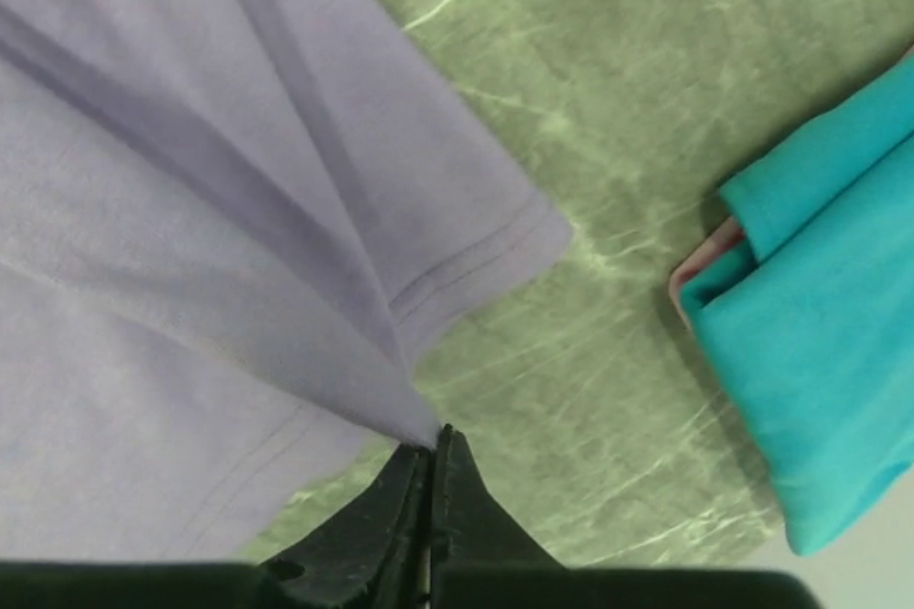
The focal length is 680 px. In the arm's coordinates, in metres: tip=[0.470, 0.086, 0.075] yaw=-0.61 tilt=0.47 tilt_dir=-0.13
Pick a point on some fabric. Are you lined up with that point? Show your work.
Fabric: pixel (844, 328)
Going straight down, the gripper lands at: (399, 383)
Error right in the image ~ 0.154 m
Error up in the image ~ -0.023 m, after correcting for the viewing angle (in raw pixels, the point is above the landing spot)
Image right, in the arm's axes = (cos(yaw), sin(yaw)) = (cos(-0.61), sin(-0.61)) = (0.820, -0.573)
Image up, in the arm's axes = (-sin(yaw), cos(yaw)) = (0.573, 0.820)
Move = error right * image right + error up * image up = 0.154 * (0.820, -0.573) + (-0.023) * (0.573, 0.820) = (0.113, -0.107) m
Target = tip + move = (0.470, 0.086) + (0.113, -0.107) = (0.583, -0.021) m
Length of the move = sqrt(0.113**2 + (-0.107)**2) = 0.156 m
Lined up (within 0.02 m)? 0.156 >= 0.02, so no
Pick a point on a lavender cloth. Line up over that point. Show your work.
Lavender cloth: pixel (199, 201)
Going straight down, the gripper lands at: (399, 383)
Error right in the image ~ -0.034 m
Error up in the image ~ 0.042 m
Image right, in the arm's axes = (cos(yaw), sin(yaw)) = (cos(-0.61), sin(-0.61)) = (0.820, -0.573)
Image up, in the arm's axes = (-sin(yaw), cos(yaw)) = (0.573, 0.820)
Move = error right * image right + error up * image up = -0.034 * (0.820, -0.573) + 0.042 * (0.573, 0.820) = (-0.004, 0.054) m
Target = tip + move = (0.470, 0.086) + (-0.004, 0.054) = (0.466, 0.140) m
Length of the move = sqrt((-0.004)**2 + 0.054**2) = 0.054 m
Lined up already (within 0.02 m)? 0.054 >= 0.02, so no
